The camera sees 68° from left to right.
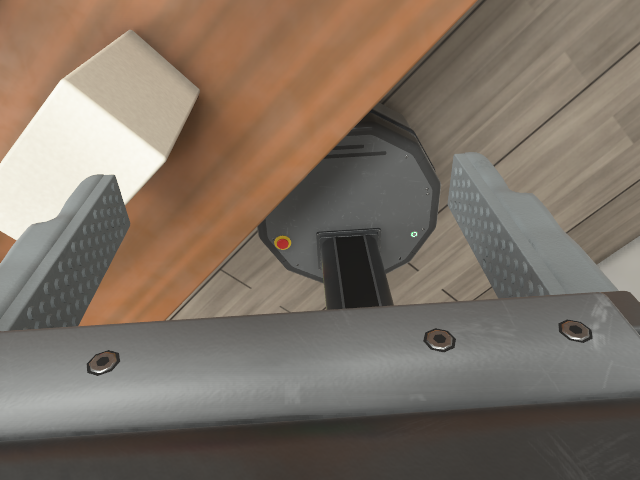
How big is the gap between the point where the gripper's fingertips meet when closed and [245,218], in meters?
0.534

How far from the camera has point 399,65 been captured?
0.578 meters

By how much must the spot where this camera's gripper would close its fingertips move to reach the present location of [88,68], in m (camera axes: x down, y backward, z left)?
(-0.131, -0.250, 0.190)

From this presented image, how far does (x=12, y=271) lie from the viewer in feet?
0.368

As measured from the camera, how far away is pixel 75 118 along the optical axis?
392 millimetres

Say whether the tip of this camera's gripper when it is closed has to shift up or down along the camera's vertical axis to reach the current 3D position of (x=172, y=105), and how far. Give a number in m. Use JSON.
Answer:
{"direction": "up", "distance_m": 0.122}

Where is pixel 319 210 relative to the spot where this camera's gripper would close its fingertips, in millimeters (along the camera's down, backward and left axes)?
(-63, -1130, -10)

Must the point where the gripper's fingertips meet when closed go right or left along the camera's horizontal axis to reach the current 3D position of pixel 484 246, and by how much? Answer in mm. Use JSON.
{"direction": "right", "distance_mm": 58}

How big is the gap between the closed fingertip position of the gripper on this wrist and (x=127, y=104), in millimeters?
325

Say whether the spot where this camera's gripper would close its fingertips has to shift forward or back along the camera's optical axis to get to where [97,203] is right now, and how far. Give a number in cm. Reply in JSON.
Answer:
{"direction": "back", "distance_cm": 2.1}

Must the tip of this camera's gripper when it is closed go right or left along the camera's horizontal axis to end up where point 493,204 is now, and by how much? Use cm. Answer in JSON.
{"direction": "right", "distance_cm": 5.8}

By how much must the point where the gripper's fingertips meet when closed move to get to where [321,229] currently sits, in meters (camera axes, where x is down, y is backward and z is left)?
(-0.012, -1.165, -0.015)

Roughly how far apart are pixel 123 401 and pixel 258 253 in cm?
162.9

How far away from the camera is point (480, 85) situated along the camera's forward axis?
4.547ft

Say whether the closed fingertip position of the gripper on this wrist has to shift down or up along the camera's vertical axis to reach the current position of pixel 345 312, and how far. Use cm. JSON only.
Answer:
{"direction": "down", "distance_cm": 2.9}

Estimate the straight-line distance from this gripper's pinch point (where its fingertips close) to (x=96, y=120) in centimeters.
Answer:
30.0

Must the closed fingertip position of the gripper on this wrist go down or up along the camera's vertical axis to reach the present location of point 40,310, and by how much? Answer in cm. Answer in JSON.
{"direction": "down", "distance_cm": 3.3}

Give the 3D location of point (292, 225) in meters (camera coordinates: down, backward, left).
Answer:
(-0.040, -1.315, 0.076)

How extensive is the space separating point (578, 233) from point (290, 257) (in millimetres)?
1067

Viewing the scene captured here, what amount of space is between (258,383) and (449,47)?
55.88 inches
